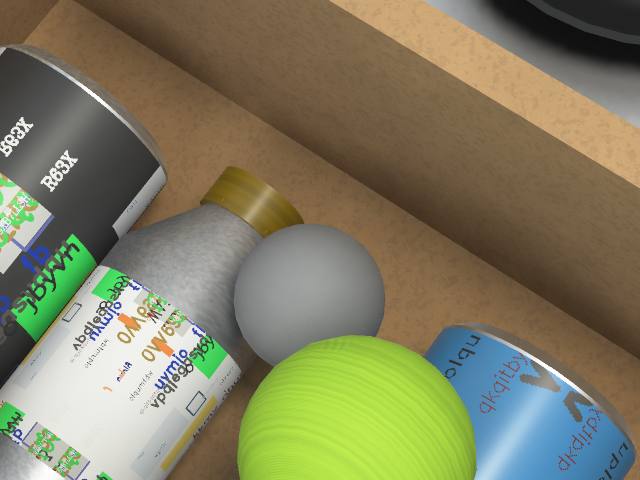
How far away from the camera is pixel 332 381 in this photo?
1.302 feet

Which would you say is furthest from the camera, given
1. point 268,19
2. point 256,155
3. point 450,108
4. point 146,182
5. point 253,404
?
point 256,155

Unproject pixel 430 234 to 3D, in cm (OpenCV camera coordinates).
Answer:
(3.5, -0.2, 53.5)

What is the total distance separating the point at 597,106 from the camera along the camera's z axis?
1.376ft

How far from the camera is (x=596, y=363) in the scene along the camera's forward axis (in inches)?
20.34

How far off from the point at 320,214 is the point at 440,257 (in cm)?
4.1

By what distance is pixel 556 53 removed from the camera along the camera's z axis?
558 millimetres

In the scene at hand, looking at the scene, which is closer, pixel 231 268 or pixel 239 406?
pixel 231 268

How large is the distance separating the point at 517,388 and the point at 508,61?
0.289 feet

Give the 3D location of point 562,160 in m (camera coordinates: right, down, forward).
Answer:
(0.062, -0.020, 0.426)

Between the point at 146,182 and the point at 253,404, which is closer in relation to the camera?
the point at 253,404

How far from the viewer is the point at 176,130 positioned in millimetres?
553

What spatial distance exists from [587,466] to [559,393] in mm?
21

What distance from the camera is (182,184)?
1.791 feet

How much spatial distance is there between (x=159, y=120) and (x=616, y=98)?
0.151m

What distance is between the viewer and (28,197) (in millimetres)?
480

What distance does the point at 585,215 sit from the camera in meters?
0.447
